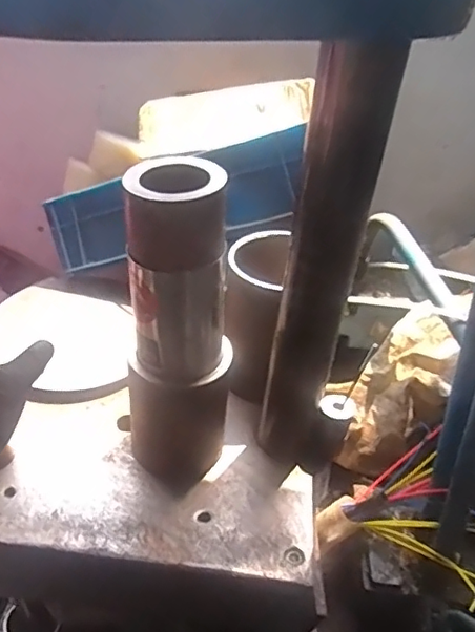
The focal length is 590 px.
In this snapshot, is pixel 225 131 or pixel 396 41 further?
pixel 225 131

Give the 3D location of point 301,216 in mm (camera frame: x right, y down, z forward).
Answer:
(53, -85, 540)

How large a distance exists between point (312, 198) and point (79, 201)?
464 millimetres

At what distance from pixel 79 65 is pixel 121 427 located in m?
0.648

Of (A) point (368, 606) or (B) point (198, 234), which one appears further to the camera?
(A) point (368, 606)

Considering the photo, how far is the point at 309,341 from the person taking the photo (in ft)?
2.012

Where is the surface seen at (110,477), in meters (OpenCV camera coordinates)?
(-0.147, 0.188, 0.653)

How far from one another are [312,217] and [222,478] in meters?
0.316

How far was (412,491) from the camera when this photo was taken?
705 mm

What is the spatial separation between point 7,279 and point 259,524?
0.813 meters

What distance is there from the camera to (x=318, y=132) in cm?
49.8

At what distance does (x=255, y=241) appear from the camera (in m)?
0.741

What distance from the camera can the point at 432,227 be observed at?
4.114ft

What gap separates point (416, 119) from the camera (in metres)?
1.201

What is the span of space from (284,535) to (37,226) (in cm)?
85.8

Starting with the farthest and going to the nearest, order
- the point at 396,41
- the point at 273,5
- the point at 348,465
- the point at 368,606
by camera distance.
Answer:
the point at 348,465 → the point at 368,606 → the point at 396,41 → the point at 273,5

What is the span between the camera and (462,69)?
3.736 ft

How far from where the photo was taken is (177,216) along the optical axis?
20.13 inches

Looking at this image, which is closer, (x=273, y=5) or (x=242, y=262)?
(x=273, y=5)

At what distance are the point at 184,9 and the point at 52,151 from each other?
82.5 cm

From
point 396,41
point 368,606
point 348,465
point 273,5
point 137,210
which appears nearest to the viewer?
point 273,5

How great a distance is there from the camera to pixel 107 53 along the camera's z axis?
101.3cm

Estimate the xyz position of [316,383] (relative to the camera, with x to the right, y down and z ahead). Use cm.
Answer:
(8.4, 7.6, 64.8)
